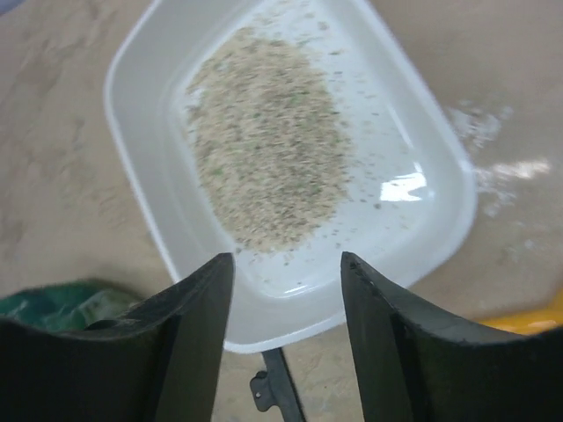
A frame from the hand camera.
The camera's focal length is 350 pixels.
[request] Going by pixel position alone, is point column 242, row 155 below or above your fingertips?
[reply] Above
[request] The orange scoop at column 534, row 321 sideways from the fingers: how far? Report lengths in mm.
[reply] Right 194 millimeters
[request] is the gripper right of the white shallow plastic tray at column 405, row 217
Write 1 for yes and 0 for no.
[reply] 0
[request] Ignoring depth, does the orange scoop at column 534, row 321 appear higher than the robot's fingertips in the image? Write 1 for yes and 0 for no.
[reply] 0
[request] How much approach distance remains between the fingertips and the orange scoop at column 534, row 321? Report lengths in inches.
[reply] 1.0 inches
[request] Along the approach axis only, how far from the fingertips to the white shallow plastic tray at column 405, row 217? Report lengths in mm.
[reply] 120 millimeters
